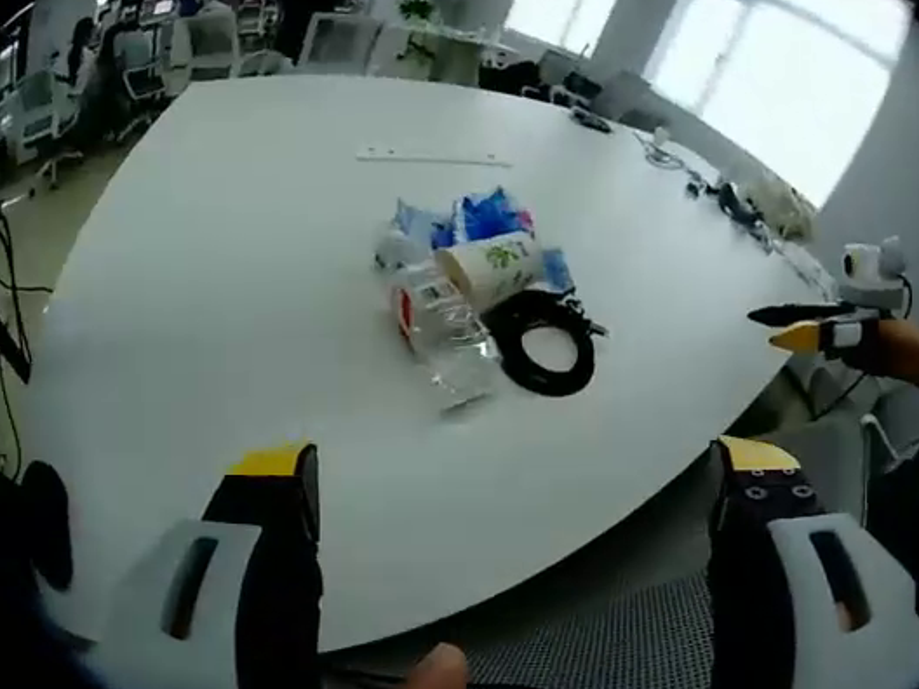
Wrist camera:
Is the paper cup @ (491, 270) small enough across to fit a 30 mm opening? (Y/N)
N
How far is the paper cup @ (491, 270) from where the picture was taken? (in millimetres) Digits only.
310
